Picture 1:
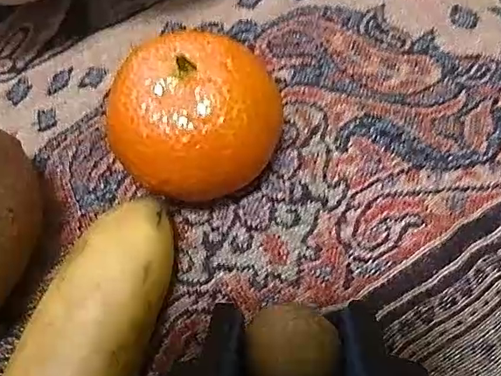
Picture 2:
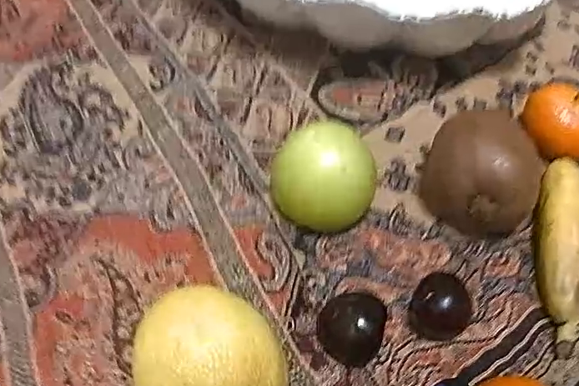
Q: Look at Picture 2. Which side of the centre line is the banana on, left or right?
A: right
